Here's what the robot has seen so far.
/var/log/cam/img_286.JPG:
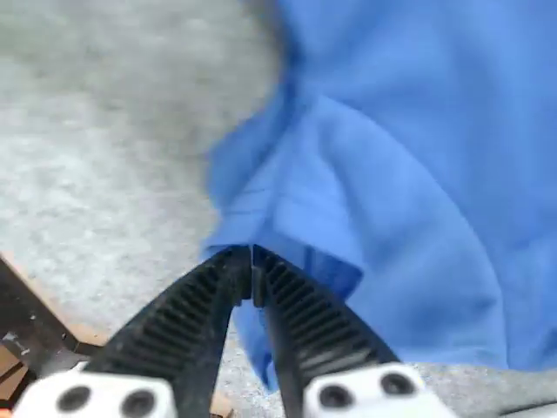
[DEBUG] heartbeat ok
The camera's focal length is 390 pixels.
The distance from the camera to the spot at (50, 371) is 218 mm.
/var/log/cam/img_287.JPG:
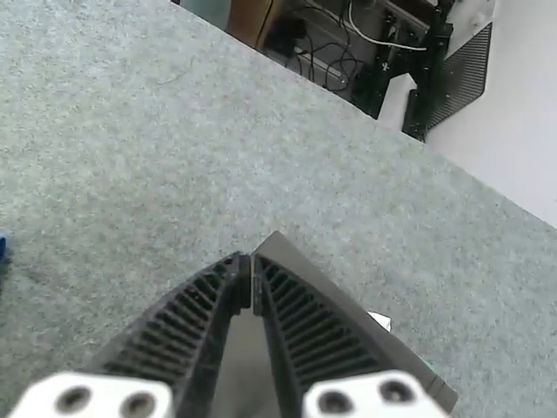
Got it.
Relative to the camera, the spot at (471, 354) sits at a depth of 394 mm.
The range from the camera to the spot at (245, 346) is 268 mm.
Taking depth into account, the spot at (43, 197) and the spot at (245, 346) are 203 mm apart.
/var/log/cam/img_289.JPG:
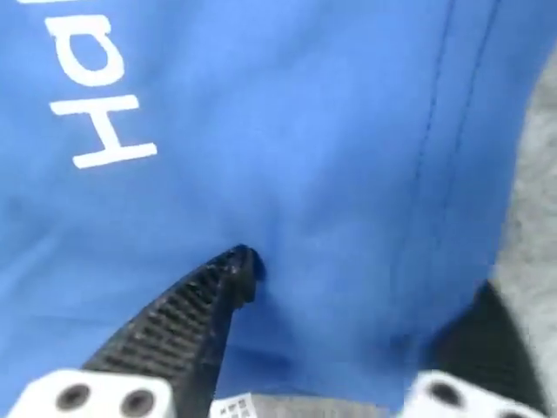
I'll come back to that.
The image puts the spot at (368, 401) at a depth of 139 mm.
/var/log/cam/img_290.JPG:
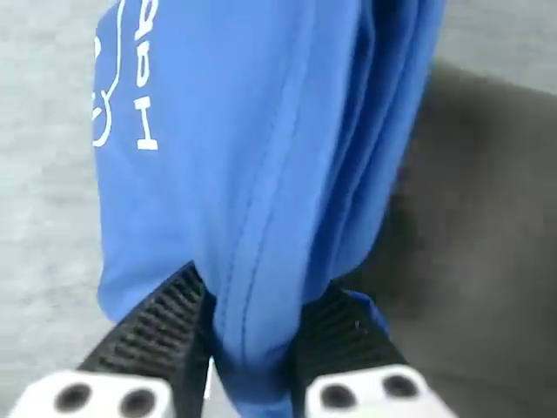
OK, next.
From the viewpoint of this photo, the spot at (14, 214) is 231 mm away.
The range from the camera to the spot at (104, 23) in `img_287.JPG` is 382 mm.
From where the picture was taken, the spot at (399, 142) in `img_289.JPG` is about 98 mm away.
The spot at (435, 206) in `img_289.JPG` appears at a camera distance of 105 mm.
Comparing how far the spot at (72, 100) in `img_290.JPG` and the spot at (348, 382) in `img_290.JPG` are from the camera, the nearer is the spot at (348, 382) in `img_290.JPG`.
